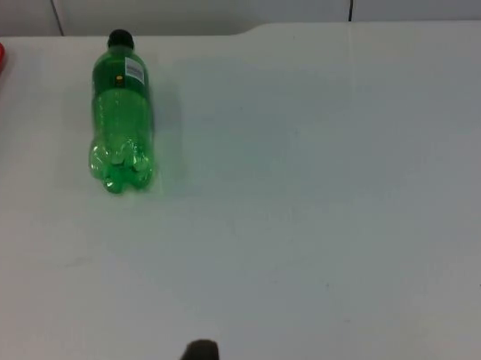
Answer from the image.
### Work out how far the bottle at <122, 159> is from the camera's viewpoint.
20.2 in.

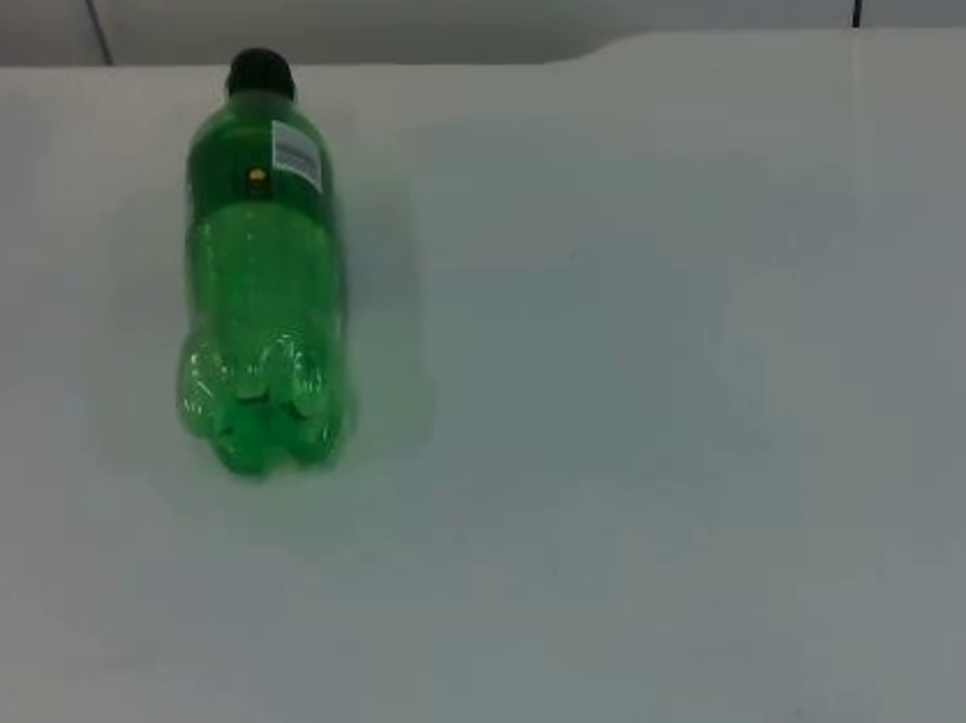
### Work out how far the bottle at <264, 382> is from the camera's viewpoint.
20.2 in.

